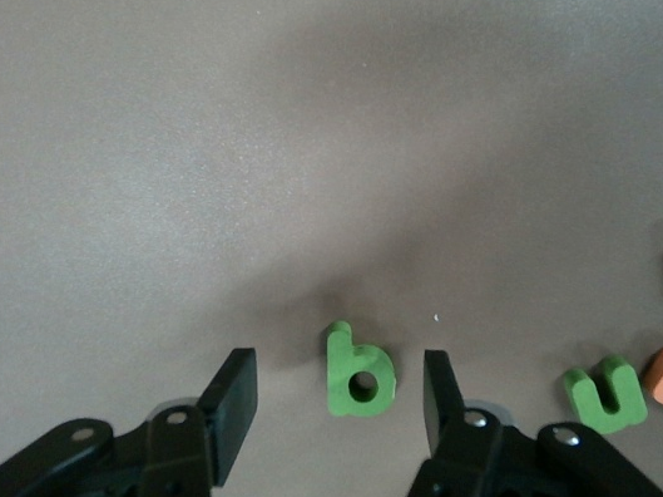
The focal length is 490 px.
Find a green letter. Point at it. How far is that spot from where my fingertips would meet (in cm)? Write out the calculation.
Where the fingertips would meet: at (338, 391), depth ~ 16.4 cm
Green letter: at (352, 397), depth ~ 17.1 cm
Forward = object depth - fingertip depth = 17.1 - 16.4 = 0.7 cm
Right of the fingertips ~ 0.5 cm
Down from the fingertips ~ 0.5 cm
Total distance = sqrt(forward**2 + right**2 + down**2) = sqrt(0.7**2 + 0.5**2 + 0.5**2) = 1.0 cm
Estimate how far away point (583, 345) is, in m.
0.176
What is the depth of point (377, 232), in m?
0.168
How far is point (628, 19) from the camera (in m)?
0.156
